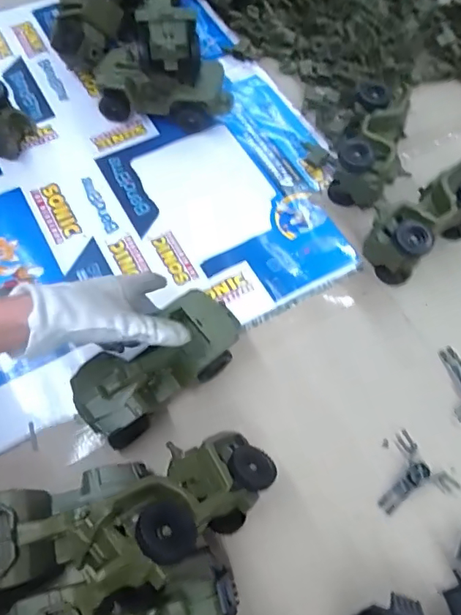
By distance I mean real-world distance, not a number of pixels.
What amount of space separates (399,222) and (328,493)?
1.017 feet

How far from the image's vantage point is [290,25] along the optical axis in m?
0.791

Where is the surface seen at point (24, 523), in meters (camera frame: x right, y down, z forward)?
(-0.181, 0.189, 0.426)

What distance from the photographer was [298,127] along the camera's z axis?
729 mm

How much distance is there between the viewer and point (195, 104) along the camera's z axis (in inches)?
26.49

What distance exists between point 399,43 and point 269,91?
206mm

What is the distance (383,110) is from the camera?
631 millimetres

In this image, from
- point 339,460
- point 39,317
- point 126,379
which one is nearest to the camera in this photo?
point 39,317

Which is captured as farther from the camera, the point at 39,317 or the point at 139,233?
the point at 139,233

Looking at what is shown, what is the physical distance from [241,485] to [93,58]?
609 millimetres

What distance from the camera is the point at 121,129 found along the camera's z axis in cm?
70.9

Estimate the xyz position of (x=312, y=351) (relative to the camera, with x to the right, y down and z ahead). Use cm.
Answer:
(9.6, 5.2, 57.3)

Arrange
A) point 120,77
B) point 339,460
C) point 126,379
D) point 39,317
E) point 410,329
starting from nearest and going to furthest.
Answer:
point 39,317 < point 126,379 < point 339,460 < point 410,329 < point 120,77

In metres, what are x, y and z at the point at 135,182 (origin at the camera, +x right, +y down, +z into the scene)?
(-0.132, -0.172, 0.670)

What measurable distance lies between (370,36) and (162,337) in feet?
1.830

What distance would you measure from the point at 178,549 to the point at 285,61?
703 millimetres

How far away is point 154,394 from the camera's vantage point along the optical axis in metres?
0.512

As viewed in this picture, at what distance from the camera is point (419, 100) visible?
0.729 m

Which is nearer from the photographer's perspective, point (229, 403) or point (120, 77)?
point (229, 403)

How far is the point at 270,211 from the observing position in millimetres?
651

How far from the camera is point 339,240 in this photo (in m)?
0.638

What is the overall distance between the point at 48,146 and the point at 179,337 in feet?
1.353
